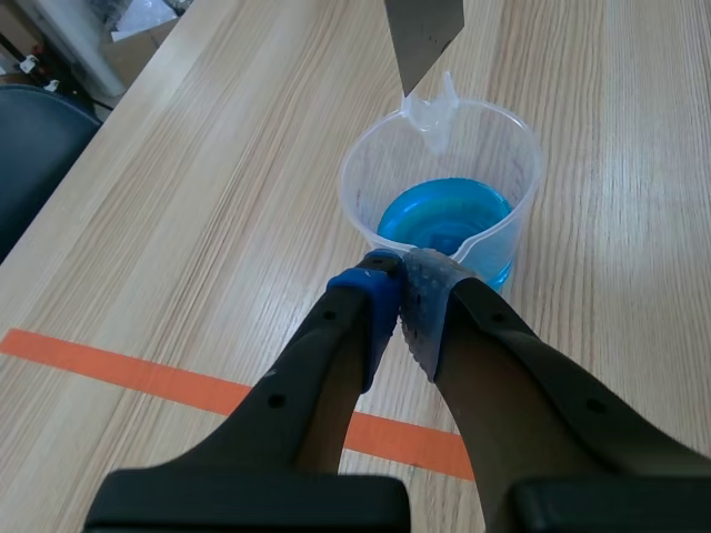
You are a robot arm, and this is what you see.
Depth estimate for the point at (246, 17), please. Around 50.7 cm.
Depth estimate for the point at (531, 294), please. Around 25.0 cm.
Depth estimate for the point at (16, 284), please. Around 36.9 cm.
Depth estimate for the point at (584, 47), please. Around 34.1 cm.
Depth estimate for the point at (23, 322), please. Around 34.4 cm.
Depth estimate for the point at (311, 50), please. Around 43.7 cm.
